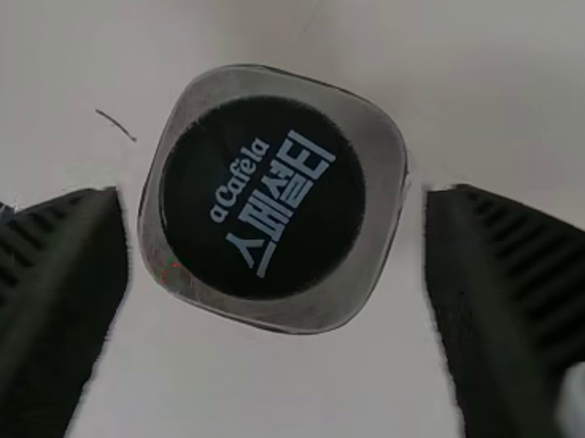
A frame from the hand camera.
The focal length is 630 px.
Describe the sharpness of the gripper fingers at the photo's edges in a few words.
Blurry and out of focus
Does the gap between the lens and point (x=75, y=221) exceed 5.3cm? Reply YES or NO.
YES
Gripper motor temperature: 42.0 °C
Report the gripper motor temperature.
42.0 °C
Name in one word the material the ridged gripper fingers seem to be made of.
Rubber
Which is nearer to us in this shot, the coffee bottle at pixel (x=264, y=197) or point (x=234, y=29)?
The coffee bottle at pixel (x=264, y=197)
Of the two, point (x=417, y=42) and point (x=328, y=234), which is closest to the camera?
Point (x=328, y=234)
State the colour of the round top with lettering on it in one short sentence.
The round top is black.
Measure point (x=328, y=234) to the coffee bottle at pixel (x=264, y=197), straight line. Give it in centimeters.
1.4cm
